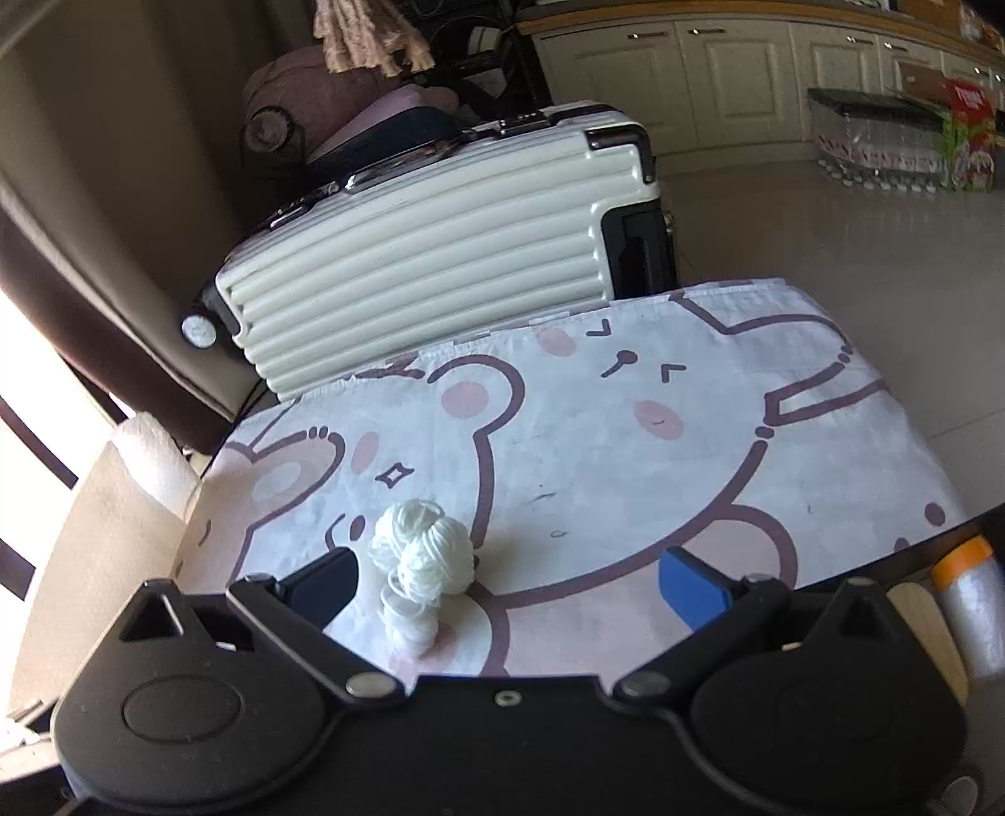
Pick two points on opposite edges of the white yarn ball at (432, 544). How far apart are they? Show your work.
Physical size ~ 5.2 cm
Endpoints: (393, 573), (462, 523)
Size in the image = sqrt((462 - 393)**2 + (573 - 523)**2) = 85 px
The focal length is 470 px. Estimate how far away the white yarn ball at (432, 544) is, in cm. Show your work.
Distance = focal length * physical size / size in the image = 470 * 5.2 / 85 = 28.8 cm
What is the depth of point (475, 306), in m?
0.463
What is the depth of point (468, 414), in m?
0.413
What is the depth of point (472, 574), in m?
0.291
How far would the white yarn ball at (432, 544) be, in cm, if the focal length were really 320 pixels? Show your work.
Distance = focal length * physical size / size in the image = 320 * 5.2 / 85 = 19.6 cm
